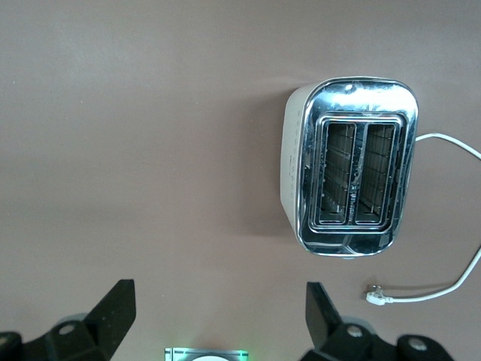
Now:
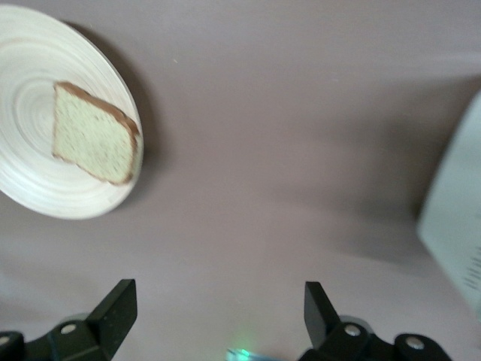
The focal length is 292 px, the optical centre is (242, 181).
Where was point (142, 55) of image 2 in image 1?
[56, 100]
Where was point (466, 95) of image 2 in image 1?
[283, 105]
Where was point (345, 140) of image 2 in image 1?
[213, 145]
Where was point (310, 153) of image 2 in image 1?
[190, 158]
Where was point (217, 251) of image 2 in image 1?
[135, 251]
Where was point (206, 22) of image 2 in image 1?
[100, 74]
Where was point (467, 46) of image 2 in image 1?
[273, 75]
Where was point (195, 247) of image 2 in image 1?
[115, 250]
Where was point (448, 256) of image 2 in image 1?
[283, 211]
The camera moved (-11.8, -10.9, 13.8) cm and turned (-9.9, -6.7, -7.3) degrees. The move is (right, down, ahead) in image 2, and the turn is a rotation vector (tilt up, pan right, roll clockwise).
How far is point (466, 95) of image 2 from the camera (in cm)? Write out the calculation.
Same point in image 1: (283, 105)
Lens distortion: small
With the camera's turn undone = (283, 105) rotated by (9.9, 6.7, 7.3) degrees = (336, 54)
Parallax in x = 336 - 466 = -130 px
Pixels from centre = 336 - 242 = 94 px
Depth = (focal length * move right - pixels from centre * move ahead) / parallax = (292 * (-11.8) - 94 * 13.8) / (-130) = (-3445.6 - 1297.2) / (-130) = -4742.8 / (-130) = 36.5 cm
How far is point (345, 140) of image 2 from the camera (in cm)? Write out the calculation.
Same point in image 1: (213, 145)
Lens distortion: small
With the camera's turn undone = (213, 145) rotated by (9.9, 6.7, 7.3) degrees = (255, 91)
Parallax in x = 255 - 345 = -90 px
Pixels from centre = 255 - 242 = 13 px
Depth = (focal length * move right - pixels from centre * move ahead) / parallax = (292 * (-11.8) - 13 * 13.8) / (-90) = (-3445.6 - 179.4) / (-90) = -3625 / (-90) = 40.3 cm
